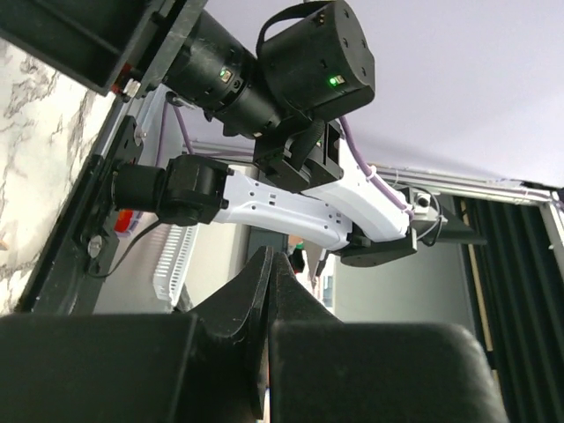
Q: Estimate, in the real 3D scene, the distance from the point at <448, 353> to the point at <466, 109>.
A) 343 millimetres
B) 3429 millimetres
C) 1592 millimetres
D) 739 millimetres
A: D)
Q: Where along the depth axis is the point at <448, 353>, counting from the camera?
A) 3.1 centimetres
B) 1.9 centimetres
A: A)
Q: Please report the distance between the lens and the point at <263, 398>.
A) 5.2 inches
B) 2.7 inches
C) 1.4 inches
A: B)
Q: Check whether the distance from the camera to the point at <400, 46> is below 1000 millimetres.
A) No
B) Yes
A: B)
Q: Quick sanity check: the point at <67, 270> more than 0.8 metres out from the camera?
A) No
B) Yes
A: A)
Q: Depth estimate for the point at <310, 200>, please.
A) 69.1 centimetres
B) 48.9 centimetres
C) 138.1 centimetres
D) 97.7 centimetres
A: B)
